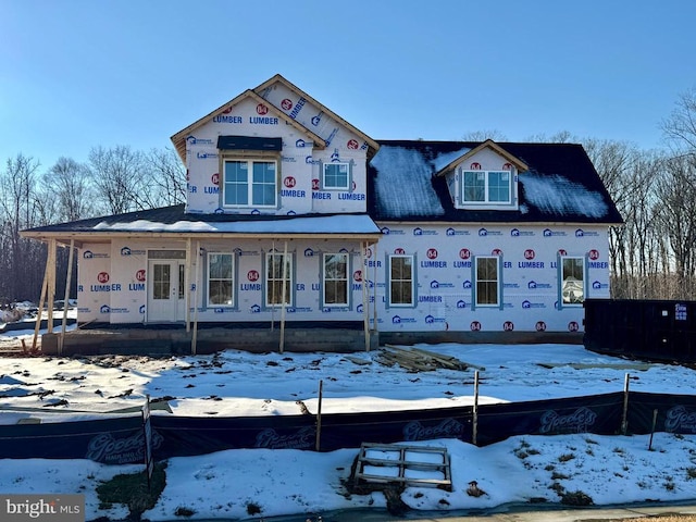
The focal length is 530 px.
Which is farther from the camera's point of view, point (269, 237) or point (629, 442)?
point (269, 237)

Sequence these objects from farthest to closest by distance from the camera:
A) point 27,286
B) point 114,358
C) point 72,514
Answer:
point 27,286
point 114,358
point 72,514

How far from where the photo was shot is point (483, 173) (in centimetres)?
1847

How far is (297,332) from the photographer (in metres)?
15.2

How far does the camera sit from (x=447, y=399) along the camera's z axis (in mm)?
9469

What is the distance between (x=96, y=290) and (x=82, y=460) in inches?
493

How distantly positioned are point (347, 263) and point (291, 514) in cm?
1179

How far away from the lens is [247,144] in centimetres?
1684

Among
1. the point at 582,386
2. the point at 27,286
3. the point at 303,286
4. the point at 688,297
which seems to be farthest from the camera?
the point at 27,286

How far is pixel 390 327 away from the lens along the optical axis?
17609 millimetres

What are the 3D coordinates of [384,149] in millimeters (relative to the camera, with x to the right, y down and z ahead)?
(1428, -4369, 20891)

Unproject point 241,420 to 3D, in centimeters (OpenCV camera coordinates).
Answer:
(-140, 211, 706)

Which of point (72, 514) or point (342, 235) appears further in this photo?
point (342, 235)

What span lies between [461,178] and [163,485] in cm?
1456

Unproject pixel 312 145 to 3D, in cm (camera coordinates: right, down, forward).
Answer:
(-115, -378, 1738)

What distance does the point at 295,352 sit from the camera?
15062 millimetres

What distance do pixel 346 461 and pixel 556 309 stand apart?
13.1 metres

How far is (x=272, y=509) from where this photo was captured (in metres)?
6.14

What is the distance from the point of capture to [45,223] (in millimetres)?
55406

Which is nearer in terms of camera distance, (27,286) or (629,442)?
(629,442)

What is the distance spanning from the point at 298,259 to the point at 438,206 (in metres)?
5.16

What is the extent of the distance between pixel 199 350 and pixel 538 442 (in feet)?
32.2

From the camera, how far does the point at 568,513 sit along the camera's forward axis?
6309 mm
